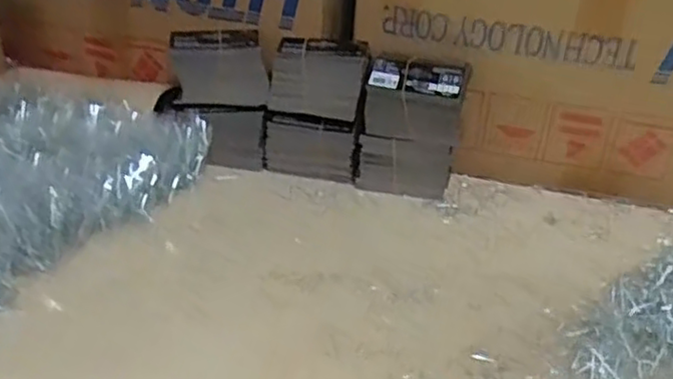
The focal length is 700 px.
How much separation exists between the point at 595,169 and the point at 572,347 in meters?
0.319

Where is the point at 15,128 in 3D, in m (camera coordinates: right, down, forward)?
(-0.340, -0.065, 0.742)

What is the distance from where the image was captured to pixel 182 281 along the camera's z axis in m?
0.606

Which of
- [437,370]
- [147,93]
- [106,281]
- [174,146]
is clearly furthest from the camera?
[147,93]

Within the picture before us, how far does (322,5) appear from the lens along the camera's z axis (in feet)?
2.620

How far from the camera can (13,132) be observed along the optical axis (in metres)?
0.735

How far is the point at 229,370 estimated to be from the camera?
0.521 m

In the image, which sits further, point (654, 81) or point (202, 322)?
point (654, 81)

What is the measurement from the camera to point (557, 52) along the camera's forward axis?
747 mm

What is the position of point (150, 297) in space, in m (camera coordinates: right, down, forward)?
(-0.155, 0.090, 0.583)

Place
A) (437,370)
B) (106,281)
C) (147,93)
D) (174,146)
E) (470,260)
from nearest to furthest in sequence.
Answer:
1. (437,370)
2. (106,281)
3. (470,260)
4. (174,146)
5. (147,93)

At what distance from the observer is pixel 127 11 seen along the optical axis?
2.890 ft

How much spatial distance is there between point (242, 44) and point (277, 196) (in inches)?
6.87

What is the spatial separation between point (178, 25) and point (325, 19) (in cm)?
18.9

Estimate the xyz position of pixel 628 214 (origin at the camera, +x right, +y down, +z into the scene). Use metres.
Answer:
(0.331, 0.028, 0.789)

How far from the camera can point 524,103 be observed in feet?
2.624

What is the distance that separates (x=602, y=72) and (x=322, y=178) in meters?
0.327

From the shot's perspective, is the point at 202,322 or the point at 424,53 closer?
the point at 202,322

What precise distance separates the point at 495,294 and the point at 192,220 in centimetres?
30.2

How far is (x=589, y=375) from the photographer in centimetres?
53.4

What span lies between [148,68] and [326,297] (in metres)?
0.465

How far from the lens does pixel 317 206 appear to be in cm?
75.4

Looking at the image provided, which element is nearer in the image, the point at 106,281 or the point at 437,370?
the point at 437,370
